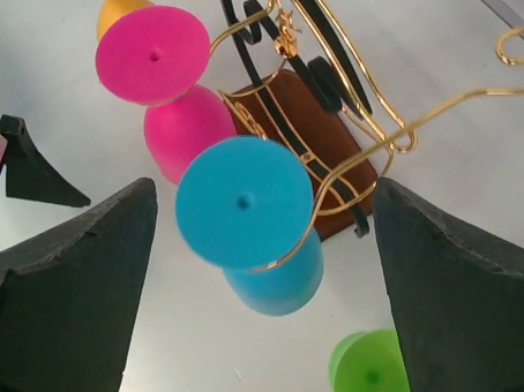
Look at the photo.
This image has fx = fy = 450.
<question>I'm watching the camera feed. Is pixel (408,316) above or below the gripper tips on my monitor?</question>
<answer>In the image, pixel (408,316) is below the gripper tips.</answer>
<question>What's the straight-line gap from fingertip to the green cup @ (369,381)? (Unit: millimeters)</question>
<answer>Looks like 249 millimeters.</answer>
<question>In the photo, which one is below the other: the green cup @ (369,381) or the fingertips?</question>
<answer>In the photo, the green cup @ (369,381) is below the fingertips.</answer>
